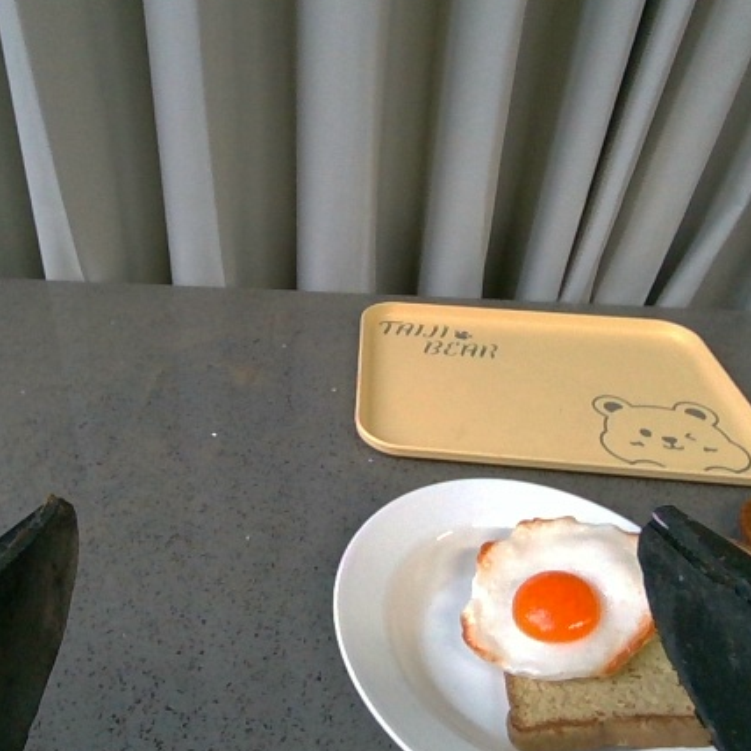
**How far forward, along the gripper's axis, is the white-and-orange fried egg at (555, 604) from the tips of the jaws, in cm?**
~15.7 cm

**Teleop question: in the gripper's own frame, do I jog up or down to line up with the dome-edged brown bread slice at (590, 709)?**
down

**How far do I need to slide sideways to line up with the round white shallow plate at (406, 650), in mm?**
right 50 mm

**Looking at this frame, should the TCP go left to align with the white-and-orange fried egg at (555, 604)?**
no

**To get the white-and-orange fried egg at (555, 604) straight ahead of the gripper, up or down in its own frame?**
down

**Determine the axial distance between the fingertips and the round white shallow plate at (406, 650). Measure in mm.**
~160 mm

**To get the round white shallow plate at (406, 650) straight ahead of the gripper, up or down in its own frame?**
down

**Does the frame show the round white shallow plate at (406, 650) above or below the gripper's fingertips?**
below

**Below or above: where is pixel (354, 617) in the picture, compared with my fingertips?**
below

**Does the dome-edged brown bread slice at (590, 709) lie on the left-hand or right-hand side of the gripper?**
right

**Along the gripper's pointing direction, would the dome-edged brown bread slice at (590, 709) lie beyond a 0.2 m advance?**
no

